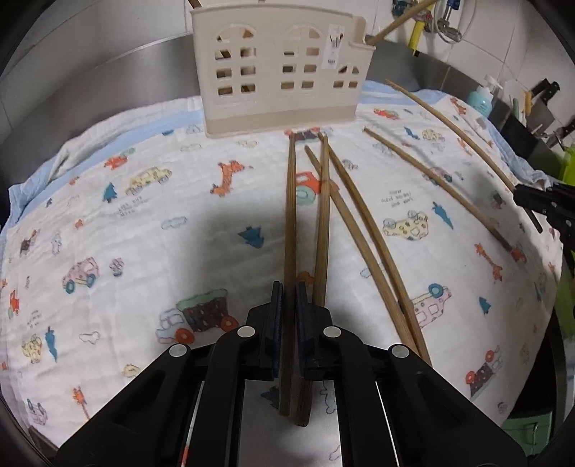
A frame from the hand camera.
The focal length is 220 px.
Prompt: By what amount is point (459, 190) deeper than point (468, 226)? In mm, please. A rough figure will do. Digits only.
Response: 30

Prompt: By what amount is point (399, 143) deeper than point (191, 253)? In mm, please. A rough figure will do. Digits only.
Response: 97

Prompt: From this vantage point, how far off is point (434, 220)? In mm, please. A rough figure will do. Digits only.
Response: 175

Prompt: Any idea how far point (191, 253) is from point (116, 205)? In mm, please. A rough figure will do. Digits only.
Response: 101

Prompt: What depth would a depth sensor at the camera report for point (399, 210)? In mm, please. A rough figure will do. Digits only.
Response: 176

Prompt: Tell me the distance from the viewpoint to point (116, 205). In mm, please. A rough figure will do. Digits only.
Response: 156

